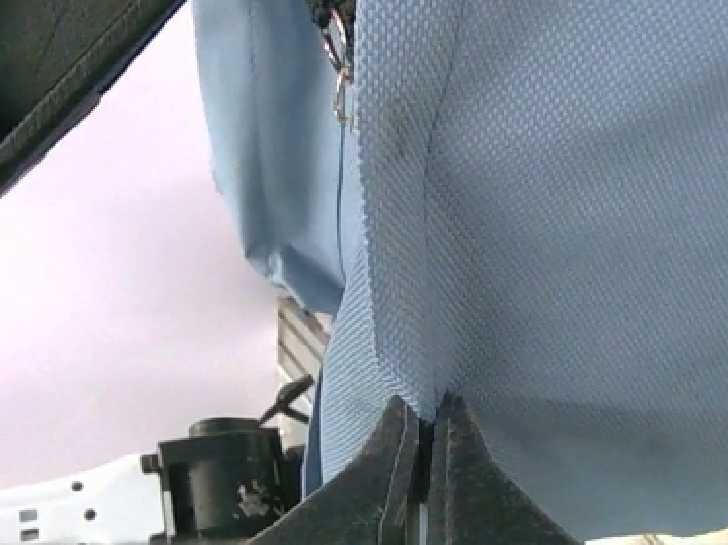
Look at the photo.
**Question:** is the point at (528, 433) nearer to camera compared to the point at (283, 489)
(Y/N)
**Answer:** Y

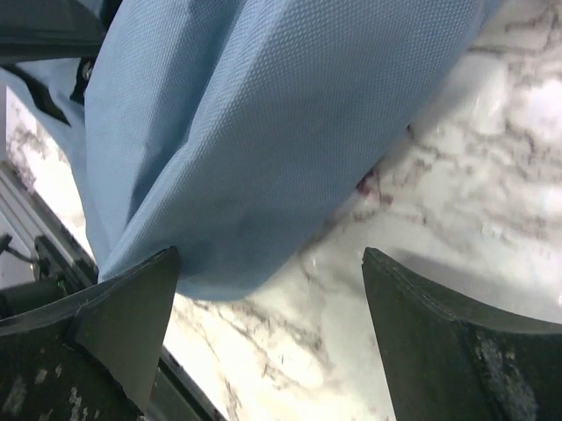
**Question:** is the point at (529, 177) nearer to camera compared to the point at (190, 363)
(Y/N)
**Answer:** Y

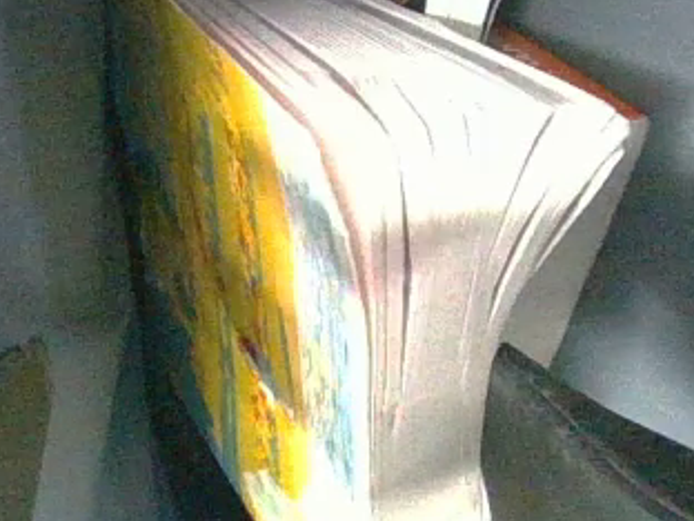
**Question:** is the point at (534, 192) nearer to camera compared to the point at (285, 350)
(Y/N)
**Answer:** Y

